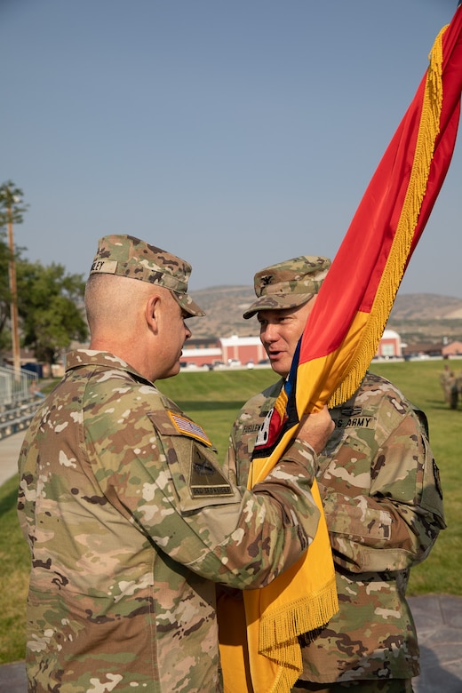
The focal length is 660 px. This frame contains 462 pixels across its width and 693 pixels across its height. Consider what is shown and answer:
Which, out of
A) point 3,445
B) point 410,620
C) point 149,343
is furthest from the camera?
point 3,445

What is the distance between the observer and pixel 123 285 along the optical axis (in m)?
2.49

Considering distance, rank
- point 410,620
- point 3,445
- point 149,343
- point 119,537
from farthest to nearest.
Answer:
1. point 3,445
2. point 410,620
3. point 149,343
4. point 119,537

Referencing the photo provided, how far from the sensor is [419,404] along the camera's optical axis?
31.5 m

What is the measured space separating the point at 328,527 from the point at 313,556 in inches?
12.2

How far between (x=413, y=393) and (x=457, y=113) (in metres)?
38.4

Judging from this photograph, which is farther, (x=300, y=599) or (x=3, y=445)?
(x=3, y=445)

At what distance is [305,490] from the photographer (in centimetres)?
237

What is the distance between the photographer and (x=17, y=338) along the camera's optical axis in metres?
41.6

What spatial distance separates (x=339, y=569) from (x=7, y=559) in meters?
6.07

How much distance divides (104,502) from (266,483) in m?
0.56

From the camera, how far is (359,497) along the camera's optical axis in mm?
3025

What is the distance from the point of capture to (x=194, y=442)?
222 cm

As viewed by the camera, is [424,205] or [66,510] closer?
[66,510]

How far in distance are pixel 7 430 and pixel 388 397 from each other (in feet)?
59.9

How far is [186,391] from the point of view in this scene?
4884cm

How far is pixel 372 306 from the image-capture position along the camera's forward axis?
2953 mm

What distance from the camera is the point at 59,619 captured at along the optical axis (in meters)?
2.22

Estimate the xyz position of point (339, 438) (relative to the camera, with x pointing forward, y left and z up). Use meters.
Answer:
(3.17, -0.52, -0.44)

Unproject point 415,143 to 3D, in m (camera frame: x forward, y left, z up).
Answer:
(2.71, -0.75, 0.83)

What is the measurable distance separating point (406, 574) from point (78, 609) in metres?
1.70

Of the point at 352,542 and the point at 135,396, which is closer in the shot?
the point at 135,396

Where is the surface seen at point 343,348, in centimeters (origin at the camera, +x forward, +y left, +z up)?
(296, -50, -1)
